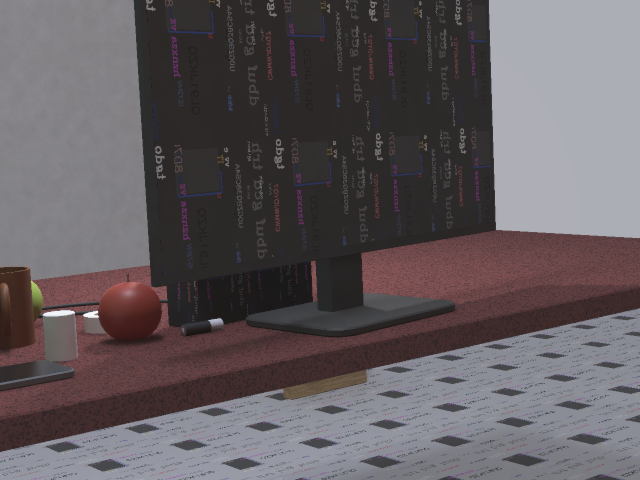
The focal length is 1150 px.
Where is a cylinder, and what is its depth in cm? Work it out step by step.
Position in the image: (60, 336)
Endpoints: (44, 337), (76, 335)
Size in pixels = √((76 - 44)² + (337 - 335)²) = 32 px
Physical size ≈ 3.3 cm
Distance from the camera = focal length × physical size / size in pixels = 1150 × 3.3 / 32 = 118.6 cm
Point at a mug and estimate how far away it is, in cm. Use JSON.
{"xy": [16, 308], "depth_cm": 127.8}
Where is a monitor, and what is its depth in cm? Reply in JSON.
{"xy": [313, 143], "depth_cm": 131.6}
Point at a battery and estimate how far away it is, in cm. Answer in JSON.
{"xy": [201, 327], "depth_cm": 130.9}
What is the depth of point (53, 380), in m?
1.097
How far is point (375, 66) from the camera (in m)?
1.387
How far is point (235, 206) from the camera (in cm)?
123.4
